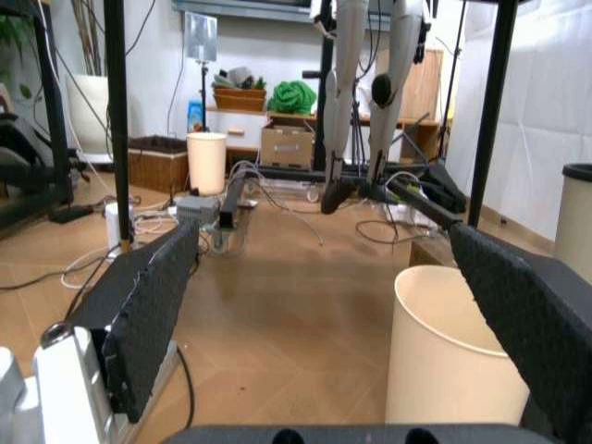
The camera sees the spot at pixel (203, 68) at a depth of 1.91m.
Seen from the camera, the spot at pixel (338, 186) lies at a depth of 1.13m.
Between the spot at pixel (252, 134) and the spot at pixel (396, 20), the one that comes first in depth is the spot at pixel (396, 20).
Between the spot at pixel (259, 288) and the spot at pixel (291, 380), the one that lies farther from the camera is the spot at pixel (259, 288).
